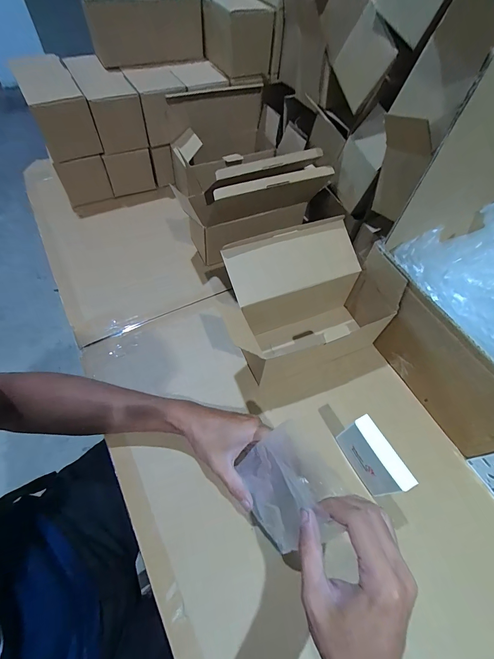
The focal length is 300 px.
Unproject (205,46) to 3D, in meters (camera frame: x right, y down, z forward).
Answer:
(-0.097, -0.664, 0.696)

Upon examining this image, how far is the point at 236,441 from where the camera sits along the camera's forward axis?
13.70 inches

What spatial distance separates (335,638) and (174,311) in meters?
0.448

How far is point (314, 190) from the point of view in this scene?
0.528 meters

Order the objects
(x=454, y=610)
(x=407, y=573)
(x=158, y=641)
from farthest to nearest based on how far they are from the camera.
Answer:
(x=158, y=641) > (x=454, y=610) > (x=407, y=573)

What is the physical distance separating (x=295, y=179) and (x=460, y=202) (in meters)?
0.257

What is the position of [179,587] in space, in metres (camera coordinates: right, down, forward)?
(-0.075, 0.287, 0.330)

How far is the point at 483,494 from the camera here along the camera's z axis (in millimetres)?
401

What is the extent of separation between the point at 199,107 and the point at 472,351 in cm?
66.1

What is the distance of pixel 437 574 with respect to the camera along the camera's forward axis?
35.6 cm

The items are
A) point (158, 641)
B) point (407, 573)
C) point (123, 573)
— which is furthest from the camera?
point (123, 573)

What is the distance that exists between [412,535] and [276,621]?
19.4cm

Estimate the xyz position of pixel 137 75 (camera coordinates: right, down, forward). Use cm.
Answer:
(-22.3, -51.5, 60.3)

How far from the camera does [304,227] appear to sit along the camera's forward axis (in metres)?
0.464

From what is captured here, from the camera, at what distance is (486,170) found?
0.416 metres

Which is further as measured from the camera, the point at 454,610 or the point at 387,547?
the point at 454,610

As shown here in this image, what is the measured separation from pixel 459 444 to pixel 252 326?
0.344 m

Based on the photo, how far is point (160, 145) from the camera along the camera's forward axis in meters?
0.636

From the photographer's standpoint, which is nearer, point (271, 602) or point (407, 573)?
point (407, 573)

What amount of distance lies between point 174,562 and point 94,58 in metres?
0.881

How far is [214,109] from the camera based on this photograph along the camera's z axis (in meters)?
0.632

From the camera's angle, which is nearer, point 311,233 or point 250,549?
point 250,549

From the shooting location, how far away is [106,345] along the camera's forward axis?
1.584 feet
